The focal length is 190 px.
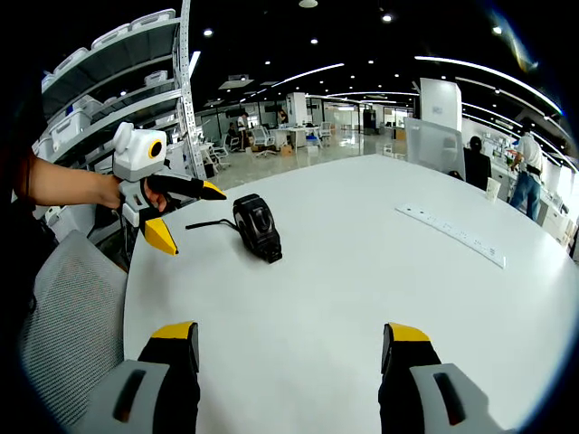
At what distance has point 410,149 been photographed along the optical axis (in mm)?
929

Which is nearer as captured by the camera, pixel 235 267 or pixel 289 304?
pixel 289 304

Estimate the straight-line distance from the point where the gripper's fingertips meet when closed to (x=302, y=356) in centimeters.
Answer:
6.2

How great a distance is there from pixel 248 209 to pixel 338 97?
6790 millimetres

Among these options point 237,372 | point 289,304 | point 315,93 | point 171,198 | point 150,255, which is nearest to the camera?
point 237,372

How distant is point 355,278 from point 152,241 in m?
0.240

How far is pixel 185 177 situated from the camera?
0.858 ft

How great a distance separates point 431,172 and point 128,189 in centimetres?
94.7

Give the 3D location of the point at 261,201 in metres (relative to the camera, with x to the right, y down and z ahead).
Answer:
(-0.046, -0.047, 0.290)

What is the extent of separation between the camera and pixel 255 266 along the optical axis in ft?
0.904

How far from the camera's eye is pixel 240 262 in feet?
0.939

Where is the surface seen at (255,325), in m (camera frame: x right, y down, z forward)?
(-0.038, 0.101, 0.187)

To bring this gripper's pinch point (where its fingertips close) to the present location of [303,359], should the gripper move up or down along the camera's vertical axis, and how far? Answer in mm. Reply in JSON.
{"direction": "down", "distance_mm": 57}

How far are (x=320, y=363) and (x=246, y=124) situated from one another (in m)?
6.248

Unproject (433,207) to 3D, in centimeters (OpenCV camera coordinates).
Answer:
(35.2, -5.9, 37.4)

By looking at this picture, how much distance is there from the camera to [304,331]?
176 millimetres

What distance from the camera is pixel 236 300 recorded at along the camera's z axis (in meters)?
0.218

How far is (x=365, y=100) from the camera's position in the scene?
16.209 feet

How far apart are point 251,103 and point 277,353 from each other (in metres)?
6.709

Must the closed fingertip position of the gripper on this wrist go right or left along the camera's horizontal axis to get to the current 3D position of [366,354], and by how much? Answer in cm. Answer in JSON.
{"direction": "right", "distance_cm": 6.7}

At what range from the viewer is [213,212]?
46.6 cm

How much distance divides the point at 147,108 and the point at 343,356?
119.1cm

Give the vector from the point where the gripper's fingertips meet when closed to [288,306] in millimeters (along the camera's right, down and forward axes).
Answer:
(-7, 23, 80)

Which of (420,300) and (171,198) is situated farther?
(171,198)

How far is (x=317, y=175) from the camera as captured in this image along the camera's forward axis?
0.624 m

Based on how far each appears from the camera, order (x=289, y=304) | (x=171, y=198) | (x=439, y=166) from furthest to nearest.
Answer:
1. (x=439, y=166)
2. (x=171, y=198)
3. (x=289, y=304)

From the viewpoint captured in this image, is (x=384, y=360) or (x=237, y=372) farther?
(x=237, y=372)
